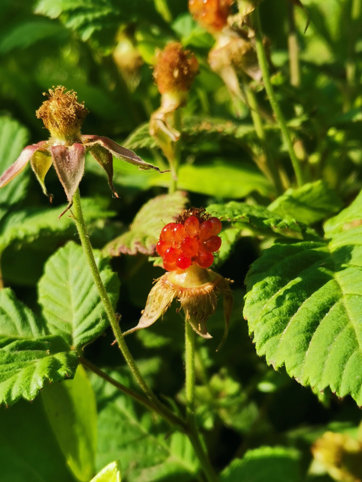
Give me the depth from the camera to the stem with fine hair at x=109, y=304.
about 5.8 in

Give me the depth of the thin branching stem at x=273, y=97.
about 6.8 in

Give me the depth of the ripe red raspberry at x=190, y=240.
about 5.7 in

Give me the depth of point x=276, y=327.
about 5.8 in

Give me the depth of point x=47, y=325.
about 6.6 in

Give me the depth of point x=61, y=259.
about 7.0 in

